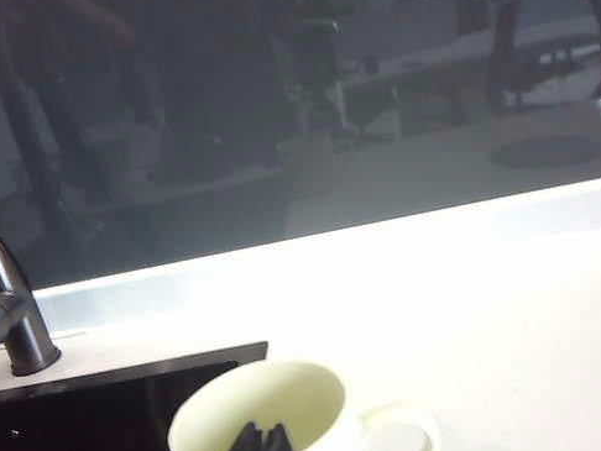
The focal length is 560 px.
depth to point (359,299) (cm)	56.1
point (589,203) camera range (cm)	57.8
measured depth of point (220,335) (cm)	55.3
range to point (497,132) (cm)	58.2
distance camera to point (541,46) (cm)	55.6
